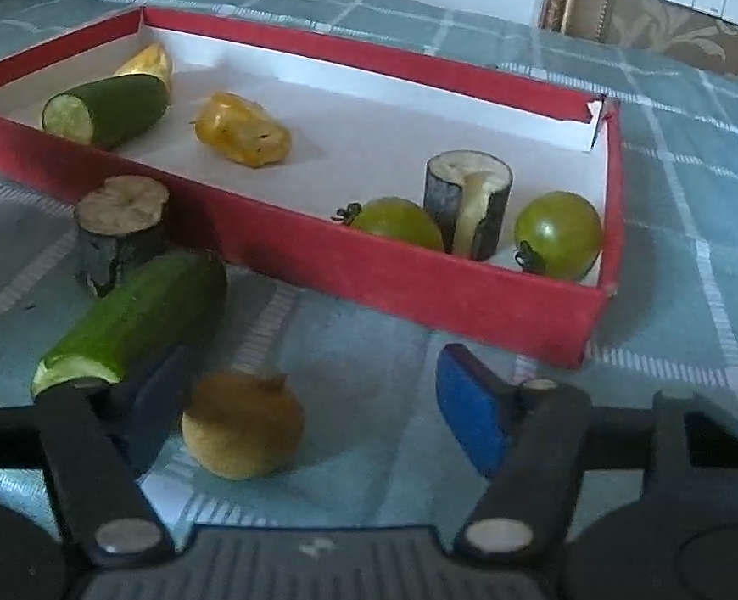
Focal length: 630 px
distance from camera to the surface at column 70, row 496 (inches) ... 2.5
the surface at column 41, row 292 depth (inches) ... 8.1
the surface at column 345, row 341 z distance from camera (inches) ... 8.3
